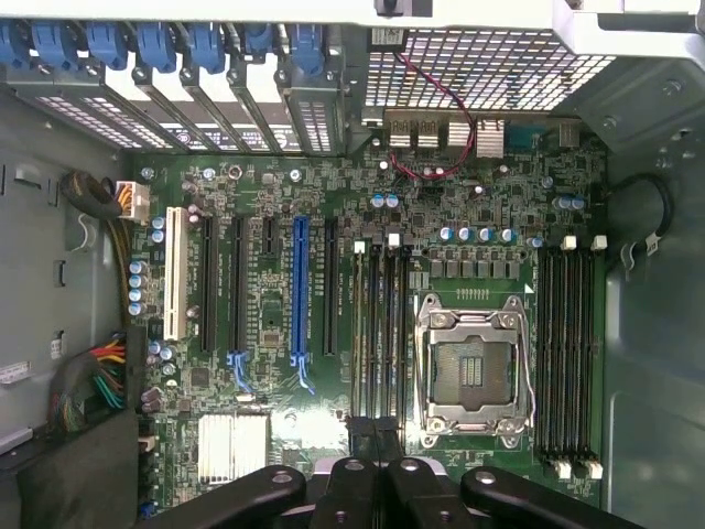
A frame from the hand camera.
deeper object, pixel <271, 388> vs pixel <683, 216>: Pixel <271, 388>
real distance pixel <88, 284> to pixel <678, 288>: 33.7 centimeters
pixel <88, 284> camera depth: 25.9 centimeters
